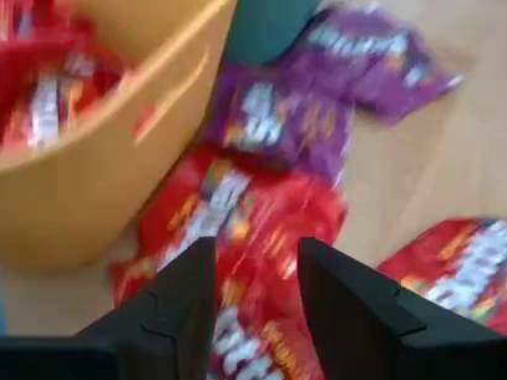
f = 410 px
(1) Please report the distance between the fingertips and the red packet at x=242, y=228. (in centimetres) Answer in a sentence.
Solution: The separation between the fingertips and the red packet at x=242, y=228 measures 4.6 centimetres.
